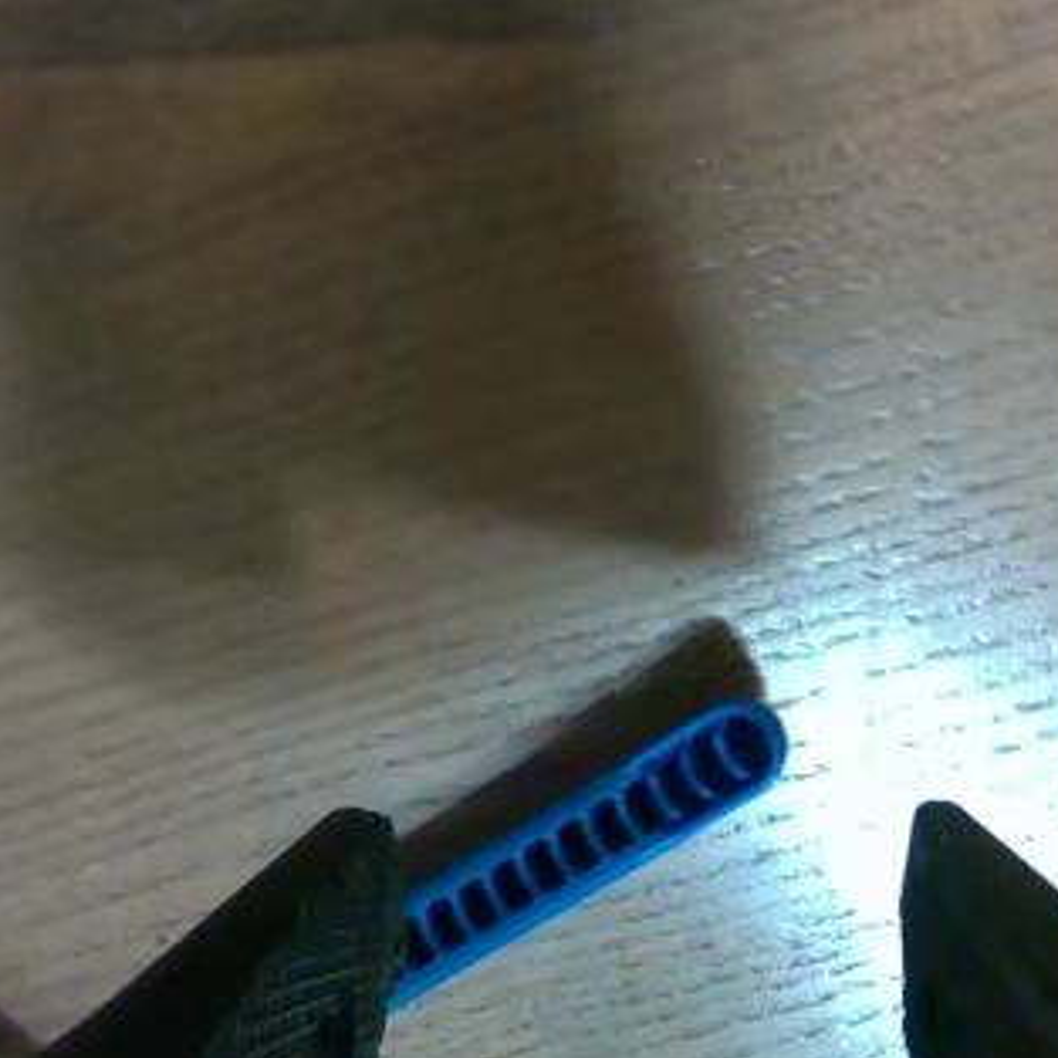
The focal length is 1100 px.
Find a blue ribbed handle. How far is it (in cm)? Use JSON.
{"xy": [708, 762], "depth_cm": 12.4}
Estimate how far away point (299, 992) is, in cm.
7.0
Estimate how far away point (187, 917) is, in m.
0.131
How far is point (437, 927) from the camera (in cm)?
12.8
